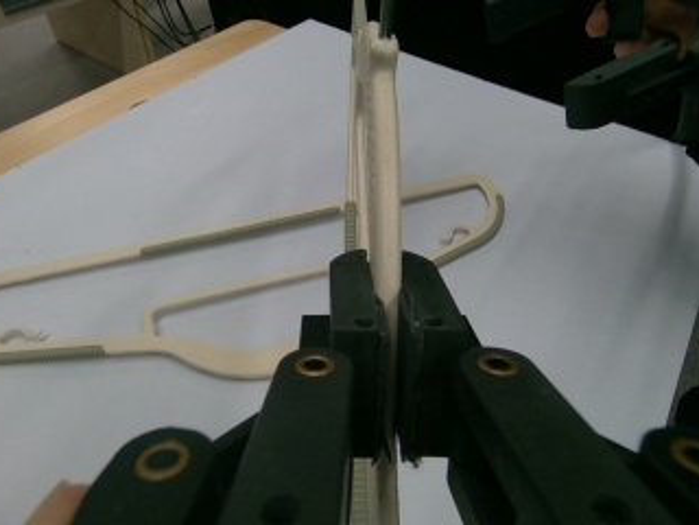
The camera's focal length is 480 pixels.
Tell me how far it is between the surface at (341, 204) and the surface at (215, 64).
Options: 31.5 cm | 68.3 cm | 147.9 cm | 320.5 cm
31.5 cm
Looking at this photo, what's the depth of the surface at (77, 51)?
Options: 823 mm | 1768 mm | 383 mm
1768 mm
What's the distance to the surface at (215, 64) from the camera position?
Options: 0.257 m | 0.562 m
0.562 m
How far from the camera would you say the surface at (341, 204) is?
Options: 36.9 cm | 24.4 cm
36.9 cm
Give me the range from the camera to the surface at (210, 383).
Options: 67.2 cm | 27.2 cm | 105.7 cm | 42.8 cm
27.2 cm
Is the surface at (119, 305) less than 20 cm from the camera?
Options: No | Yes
No
